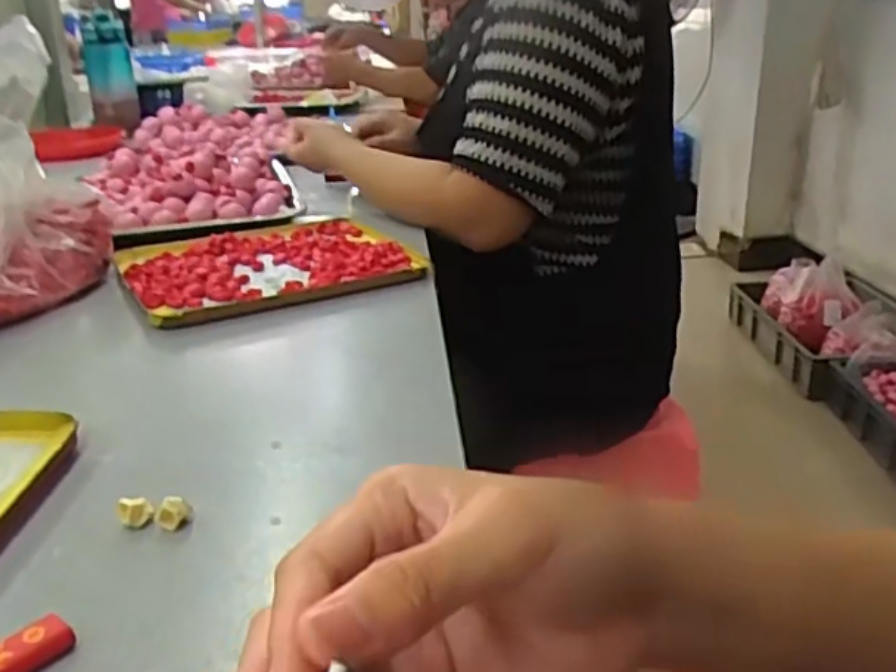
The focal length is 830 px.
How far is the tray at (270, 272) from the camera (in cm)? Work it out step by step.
Endpoints: (133, 299), (419, 254)
True size ≈ 26.9 cm
Size in the image = √((419 - 133)² + (299 - 254)²) = 290 px
Distance from the camera = focal length × true size / size in the image = 830 × 26.9 / 290 = 77.0 cm
